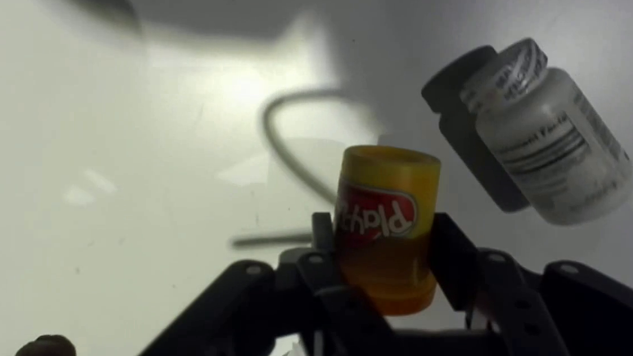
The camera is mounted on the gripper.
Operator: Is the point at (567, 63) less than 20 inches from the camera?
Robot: yes
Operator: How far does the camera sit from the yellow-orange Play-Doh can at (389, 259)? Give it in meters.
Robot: Close to 0.150 meters.
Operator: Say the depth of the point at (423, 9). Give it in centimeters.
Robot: Roughly 22.1 centimeters from the viewpoint.
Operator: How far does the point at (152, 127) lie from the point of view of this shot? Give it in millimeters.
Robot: I'd estimate 244 millimeters.
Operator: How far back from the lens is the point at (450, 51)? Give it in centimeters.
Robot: About 22.4 centimeters.
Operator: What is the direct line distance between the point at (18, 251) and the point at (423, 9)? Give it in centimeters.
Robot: Approximately 29.3 centimeters.
